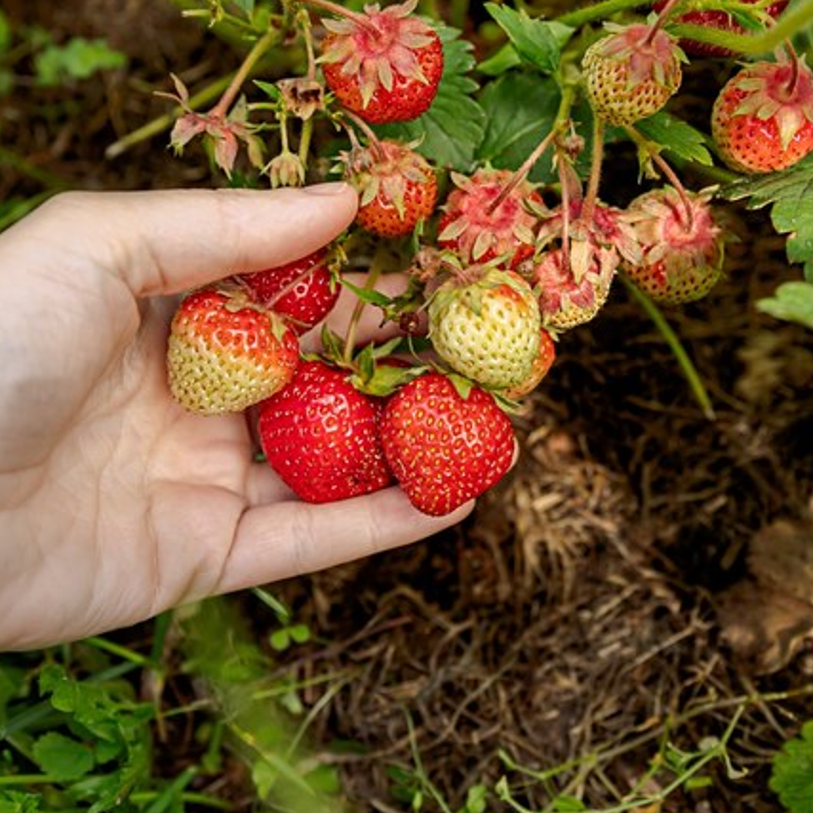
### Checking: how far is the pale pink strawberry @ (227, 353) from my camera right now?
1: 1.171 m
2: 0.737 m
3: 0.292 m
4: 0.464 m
3

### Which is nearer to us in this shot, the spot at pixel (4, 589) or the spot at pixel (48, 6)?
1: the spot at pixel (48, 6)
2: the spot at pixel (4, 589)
2

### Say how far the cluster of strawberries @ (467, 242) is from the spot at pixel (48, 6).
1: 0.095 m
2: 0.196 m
2

